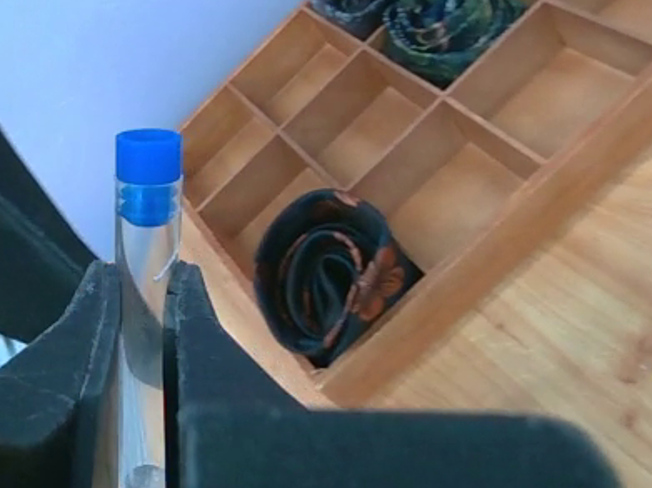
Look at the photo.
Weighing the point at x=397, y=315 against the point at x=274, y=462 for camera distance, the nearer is the point at x=274, y=462.
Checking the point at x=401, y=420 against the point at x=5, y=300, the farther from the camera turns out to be the point at x=5, y=300.
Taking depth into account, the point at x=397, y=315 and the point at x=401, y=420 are 15 inches apart.
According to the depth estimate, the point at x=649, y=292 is 16 inches from the camera.
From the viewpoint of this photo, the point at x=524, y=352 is 16 inches away.
